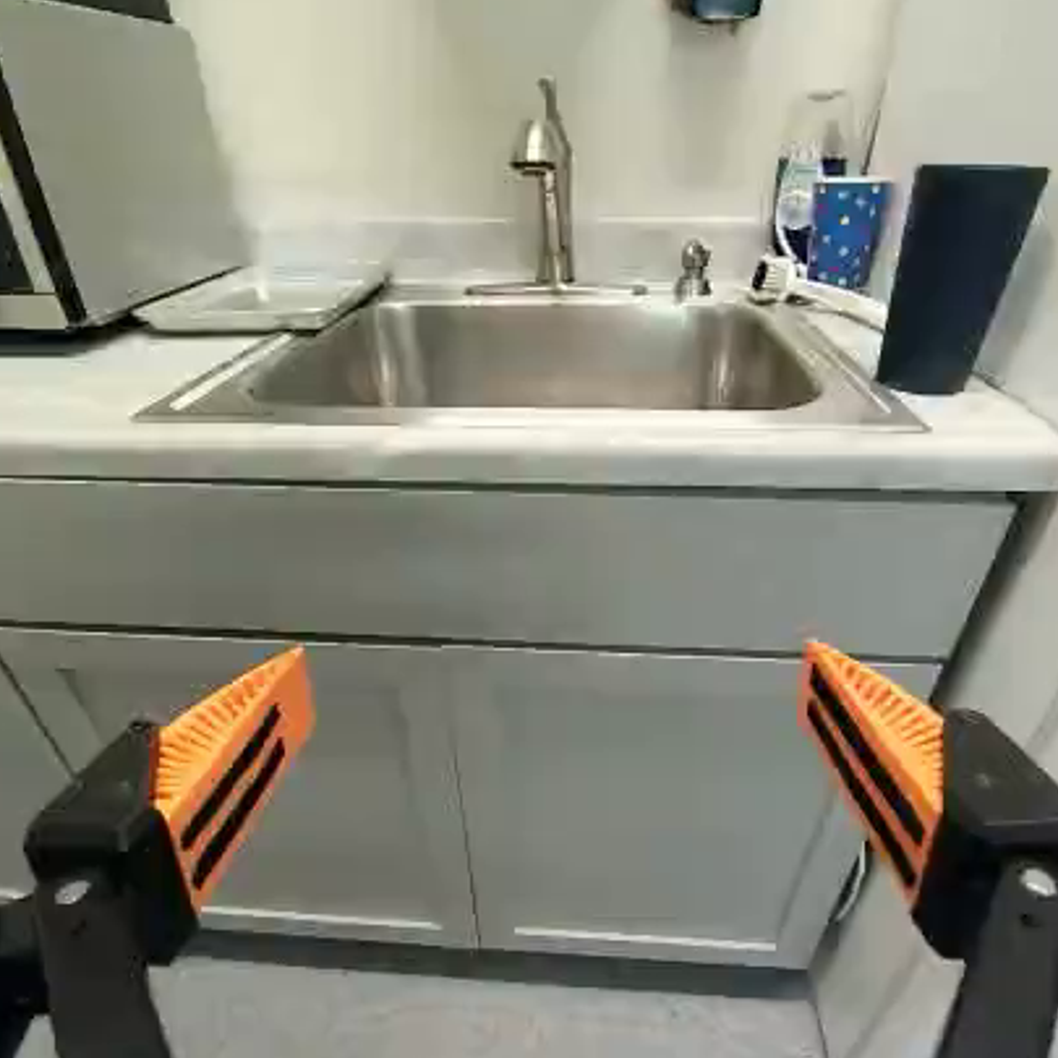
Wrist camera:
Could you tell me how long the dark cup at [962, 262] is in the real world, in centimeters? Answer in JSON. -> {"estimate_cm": 16.7}
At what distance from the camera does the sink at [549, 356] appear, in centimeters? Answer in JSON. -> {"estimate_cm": 88.5}
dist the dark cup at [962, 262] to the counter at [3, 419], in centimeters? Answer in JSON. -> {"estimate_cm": 78.2}
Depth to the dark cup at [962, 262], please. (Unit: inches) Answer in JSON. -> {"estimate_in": 18.4}
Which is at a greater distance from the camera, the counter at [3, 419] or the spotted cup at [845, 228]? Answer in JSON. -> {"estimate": "spotted cup"}
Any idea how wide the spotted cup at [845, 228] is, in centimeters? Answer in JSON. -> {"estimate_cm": 8.0}
